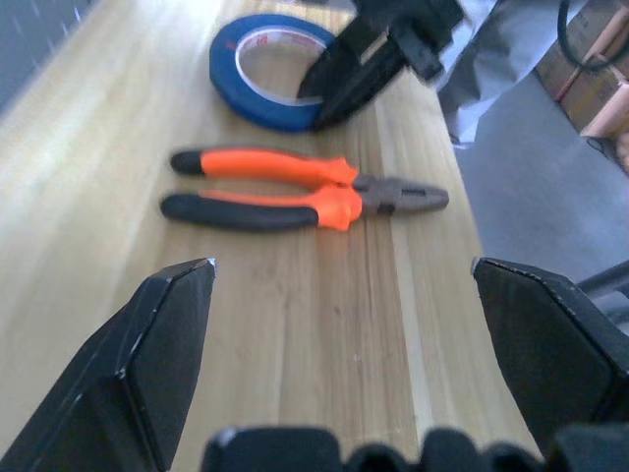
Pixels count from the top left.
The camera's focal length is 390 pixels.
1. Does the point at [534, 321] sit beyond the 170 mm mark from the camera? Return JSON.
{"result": false}
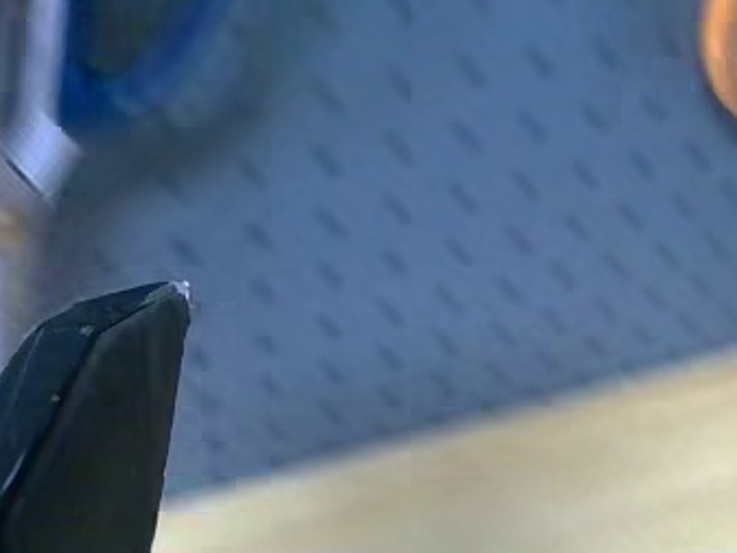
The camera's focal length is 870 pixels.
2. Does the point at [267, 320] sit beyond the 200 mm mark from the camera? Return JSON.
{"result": true}
